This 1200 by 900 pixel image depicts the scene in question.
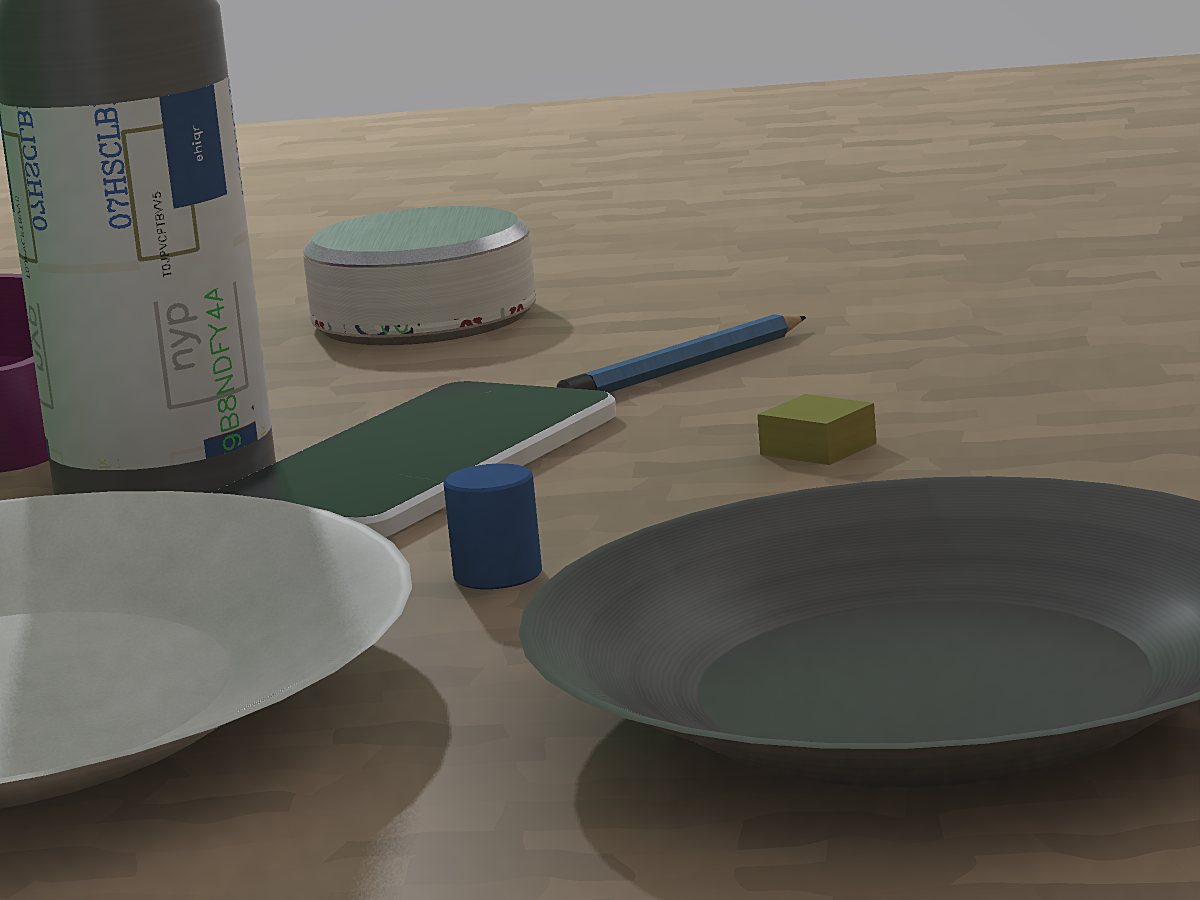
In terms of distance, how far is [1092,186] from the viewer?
4.034 ft

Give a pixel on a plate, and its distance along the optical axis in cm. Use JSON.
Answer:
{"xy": [890, 626], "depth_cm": 72.3}

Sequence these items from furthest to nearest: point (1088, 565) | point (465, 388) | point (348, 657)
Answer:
point (465, 388), point (1088, 565), point (348, 657)

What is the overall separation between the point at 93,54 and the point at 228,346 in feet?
0.32

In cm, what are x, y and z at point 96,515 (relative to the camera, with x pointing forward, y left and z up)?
(82.1, 14.1, -1.8)

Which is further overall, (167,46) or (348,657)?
(167,46)

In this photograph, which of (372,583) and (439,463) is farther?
(439,463)

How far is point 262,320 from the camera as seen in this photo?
112.4 cm

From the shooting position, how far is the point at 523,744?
2.229 feet

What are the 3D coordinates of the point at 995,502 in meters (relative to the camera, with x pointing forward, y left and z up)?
(0.758, -0.102, -0.014)

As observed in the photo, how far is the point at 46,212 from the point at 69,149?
22 millimetres

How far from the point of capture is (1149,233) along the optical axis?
3.724 ft

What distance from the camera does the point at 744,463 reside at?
0.88 m

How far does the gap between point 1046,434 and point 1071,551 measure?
15.1 cm

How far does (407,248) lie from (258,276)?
16.0cm

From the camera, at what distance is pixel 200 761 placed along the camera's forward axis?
687 millimetres

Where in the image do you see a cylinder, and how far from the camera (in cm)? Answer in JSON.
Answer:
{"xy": [493, 526], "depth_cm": 78.4}

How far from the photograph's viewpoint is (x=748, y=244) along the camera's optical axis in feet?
3.87

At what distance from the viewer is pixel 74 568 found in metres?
0.81
